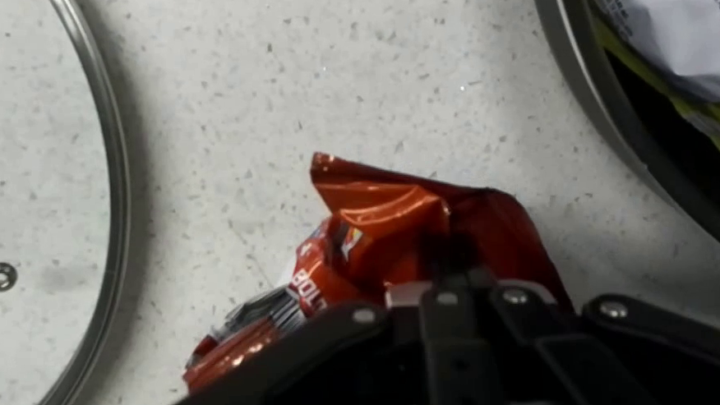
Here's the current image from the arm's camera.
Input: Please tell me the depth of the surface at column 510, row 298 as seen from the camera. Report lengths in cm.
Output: 12.7 cm or so.
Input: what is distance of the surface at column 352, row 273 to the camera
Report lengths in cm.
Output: Its depth is about 16.5 cm.
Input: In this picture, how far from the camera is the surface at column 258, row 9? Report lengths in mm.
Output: About 208 mm.
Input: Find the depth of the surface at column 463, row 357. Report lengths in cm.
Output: Looks like 9.8 cm.
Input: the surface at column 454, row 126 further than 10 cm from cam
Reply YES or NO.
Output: YES
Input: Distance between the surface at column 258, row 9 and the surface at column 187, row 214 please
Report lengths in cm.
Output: Best guess: 7.8 cm.
